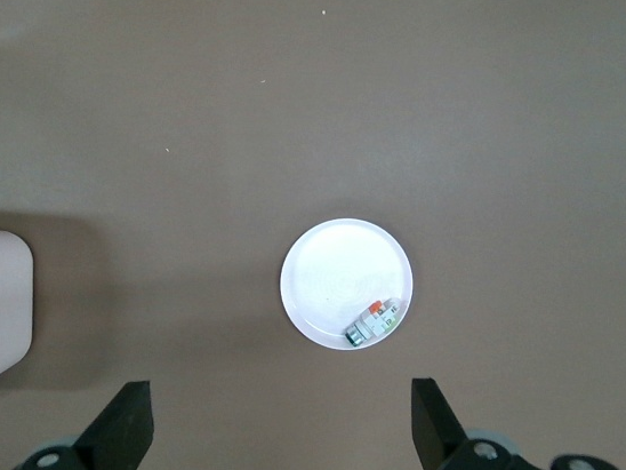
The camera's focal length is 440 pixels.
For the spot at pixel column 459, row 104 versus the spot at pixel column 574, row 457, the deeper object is the spot at pixel column 459, row 104.
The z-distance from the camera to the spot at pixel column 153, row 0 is 61.2 cm.
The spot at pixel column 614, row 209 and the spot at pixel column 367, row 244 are 35.3 cm apart.
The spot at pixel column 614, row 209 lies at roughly 62.1 cm from the camera.
